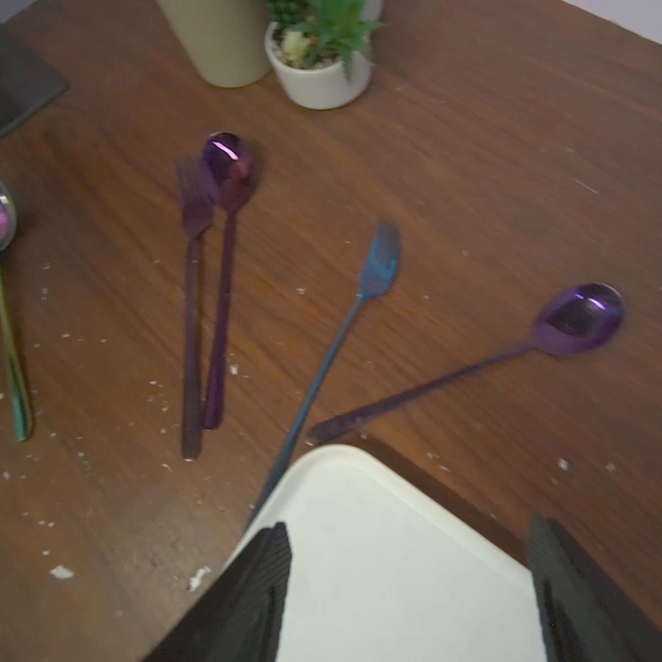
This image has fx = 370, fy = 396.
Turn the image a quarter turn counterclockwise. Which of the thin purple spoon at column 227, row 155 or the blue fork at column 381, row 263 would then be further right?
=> The blue fork.
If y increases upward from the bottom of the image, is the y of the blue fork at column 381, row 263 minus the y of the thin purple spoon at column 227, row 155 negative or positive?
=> Negative.
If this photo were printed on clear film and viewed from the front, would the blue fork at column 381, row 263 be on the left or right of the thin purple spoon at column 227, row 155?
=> Right.
